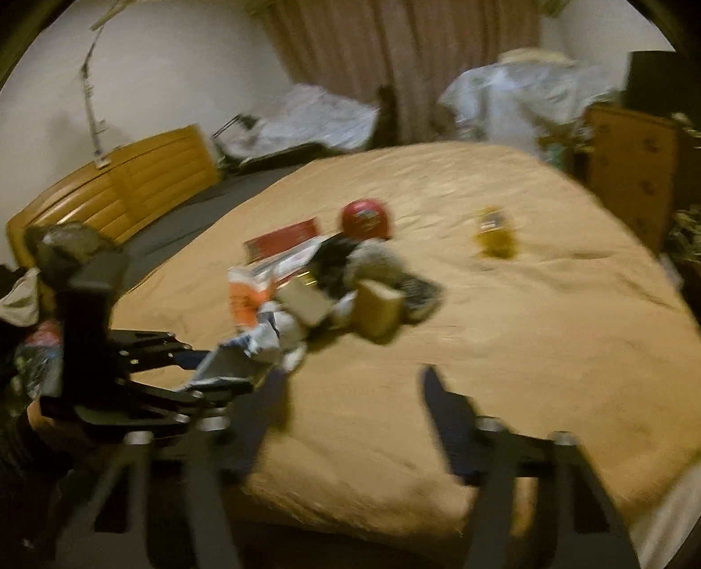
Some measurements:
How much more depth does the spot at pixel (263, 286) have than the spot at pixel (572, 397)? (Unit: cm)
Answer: About 17.9 centimetres.
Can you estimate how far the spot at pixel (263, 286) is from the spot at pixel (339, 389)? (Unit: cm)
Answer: It's about 16.8 centimetres.
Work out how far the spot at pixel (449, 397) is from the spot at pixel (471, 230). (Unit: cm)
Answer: That's roughly 34.6 centimetres.
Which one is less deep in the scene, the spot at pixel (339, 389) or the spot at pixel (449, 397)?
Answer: The spot at pixel (449, 397) is nearer.
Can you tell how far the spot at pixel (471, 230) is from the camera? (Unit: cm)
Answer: Around 38.1 centimetres.
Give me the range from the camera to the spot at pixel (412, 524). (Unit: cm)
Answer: The depth is 11.7 centimetres.
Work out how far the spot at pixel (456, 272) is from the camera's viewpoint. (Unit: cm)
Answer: Approximately 30.5 centimetres.
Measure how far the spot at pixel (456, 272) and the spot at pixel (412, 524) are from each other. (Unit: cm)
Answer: I'd say 26.4 centimetres.
